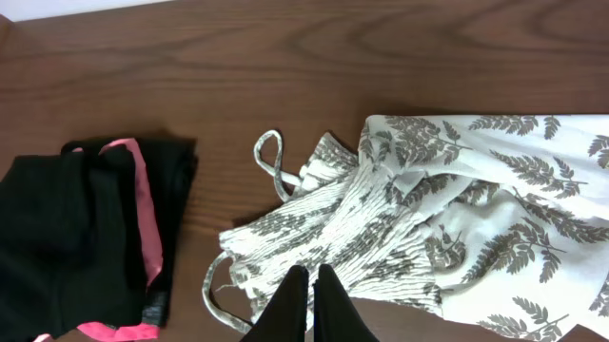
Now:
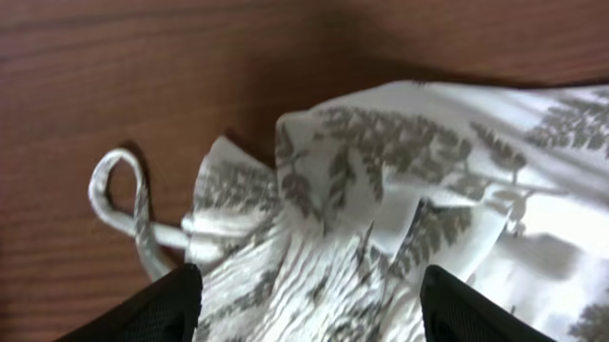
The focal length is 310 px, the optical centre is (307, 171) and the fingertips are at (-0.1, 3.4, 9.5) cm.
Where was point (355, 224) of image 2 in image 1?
[388, 170]
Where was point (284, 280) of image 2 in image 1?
[350, 190]
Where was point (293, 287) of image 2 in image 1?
[354, 193]
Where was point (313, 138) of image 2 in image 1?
[382, 128]
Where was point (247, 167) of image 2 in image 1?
[340, 147]
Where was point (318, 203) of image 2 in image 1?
[373, 159]
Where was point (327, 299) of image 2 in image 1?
[368, 206]
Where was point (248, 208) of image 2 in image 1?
[337, 165]
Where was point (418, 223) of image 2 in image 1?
[420, 186]
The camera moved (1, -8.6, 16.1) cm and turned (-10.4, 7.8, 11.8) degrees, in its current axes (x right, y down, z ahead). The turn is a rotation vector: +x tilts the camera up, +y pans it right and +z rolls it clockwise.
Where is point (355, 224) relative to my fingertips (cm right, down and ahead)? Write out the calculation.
Match in image 1: (388, 170)
Lens distortion: small
With the camera's turn undone = (388, 170) rotated by (10.4, -7.8, -11.8) degrees = (338, 102)
Shift in y = 102 - 224 = -122 px
Pixels from centre = 102 - 171 = -69 px
Depth = (focal length * move down - pixels from centre * move ahead) / shift = (310 * (-8.6) - (-69) * 16.1) / (-122) = (-2666 - (-1110.9)) / (-122) = -1555.1 / (-122) = 12.7 cm
Right of the camera = (x - centre x) * depth / focal length = (355 - 307) * 12.7 / 310 = 2.0 cm
Down from the camera = (y - centre y) * depth / focal length = (224 - 171) * 12.7 / 310 = 2.2 cm
From the fingertips = (right, down, depth) - fingertips = (2.0, 2.2, 12.7) - (-0.1, 3.4, 9.5) = (2.1, -1.2, 3.2) cm
Would the fingertips close on that exact spot? no
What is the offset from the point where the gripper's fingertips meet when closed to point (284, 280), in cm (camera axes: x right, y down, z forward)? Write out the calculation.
Match in image 1: (350, 190)
Lens distortion: small
With the camera's turn undone = (350, 190) rotated by (10.4, -7.8, -11.8) degrees = (305, 129)
Shift in y = 129 - 280 = -151 px
Pixels from centre = 129 - 171 = -42 px
Depth = (focal length * move down - pixels from centre * move ahead) / shift = (310 * (-8.6) - (-42) * 16.1) / (-151) = (-2666 - (-676.2)) / (-151) = -1989.8 / (-151) = 13.2 cm
Right of the camera = (x - centre x) * depth / focal length = (284 - 307) * 13.2 / 310 = -1.0 cm
Down from the camera = (y - centre y) * depth / focal length = (280 - 171) * 13.2 / 310 = 4.6 cm
From the fingertips = (right, down, depth) - fingertips = (-1.0, 4.6, 13.2) - (-0.1, 3.4, 9.5) = (-0.9, 1.2, 3.7) cm
Would the fingertips close on that exact spot? no
